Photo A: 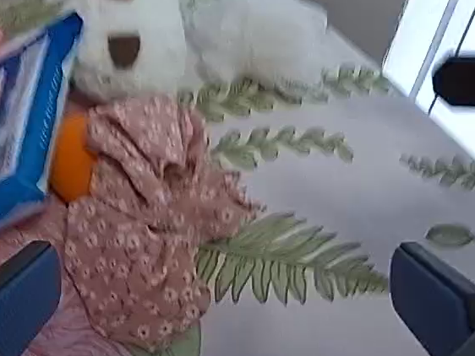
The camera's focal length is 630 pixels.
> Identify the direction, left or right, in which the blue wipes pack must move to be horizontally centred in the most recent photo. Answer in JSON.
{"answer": "right"}
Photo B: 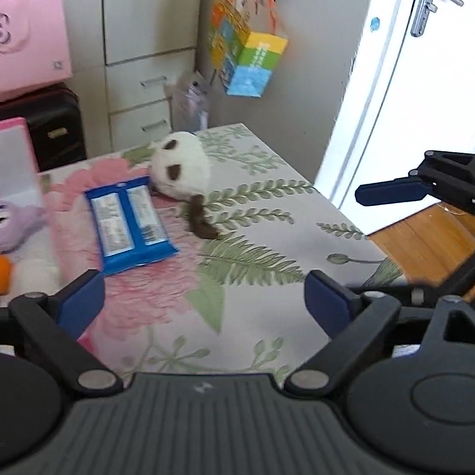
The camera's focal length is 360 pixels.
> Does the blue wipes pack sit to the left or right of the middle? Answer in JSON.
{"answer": "left"}
